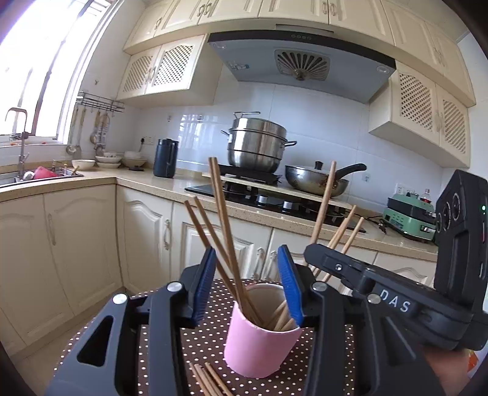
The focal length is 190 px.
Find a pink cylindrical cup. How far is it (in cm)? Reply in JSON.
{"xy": [259, 344], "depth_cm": 13.9}
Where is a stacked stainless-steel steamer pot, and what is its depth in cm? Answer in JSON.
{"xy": [258, 146], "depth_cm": 80.0}
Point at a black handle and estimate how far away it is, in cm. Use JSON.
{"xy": [354, 168], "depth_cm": 52.3}
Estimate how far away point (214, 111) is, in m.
1.208
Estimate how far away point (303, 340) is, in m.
0.231
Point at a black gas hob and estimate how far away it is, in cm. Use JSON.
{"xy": [274, 204], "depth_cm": 77.3}
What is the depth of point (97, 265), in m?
0.733
